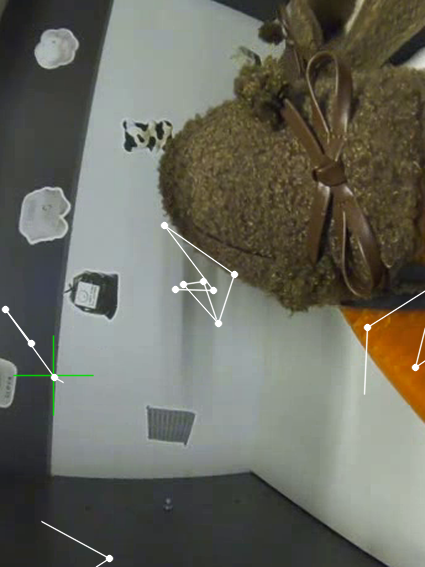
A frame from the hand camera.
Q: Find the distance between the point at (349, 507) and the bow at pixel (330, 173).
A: 8.7 inches.
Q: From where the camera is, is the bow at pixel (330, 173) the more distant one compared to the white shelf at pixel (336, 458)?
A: No.
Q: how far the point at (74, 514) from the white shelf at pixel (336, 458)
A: 8.1 inches.
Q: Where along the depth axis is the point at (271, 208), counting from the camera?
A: 5.4 inches.
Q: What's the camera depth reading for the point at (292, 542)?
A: 8.4 inches.
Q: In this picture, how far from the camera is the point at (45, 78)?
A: 11.0 inches.
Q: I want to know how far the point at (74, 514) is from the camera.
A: 8.3 inches.
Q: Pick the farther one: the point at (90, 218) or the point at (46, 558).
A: The point at (90, 218).
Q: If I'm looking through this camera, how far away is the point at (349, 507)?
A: 8.7 inches.
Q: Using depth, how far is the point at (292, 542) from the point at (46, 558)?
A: 6.7 inches.
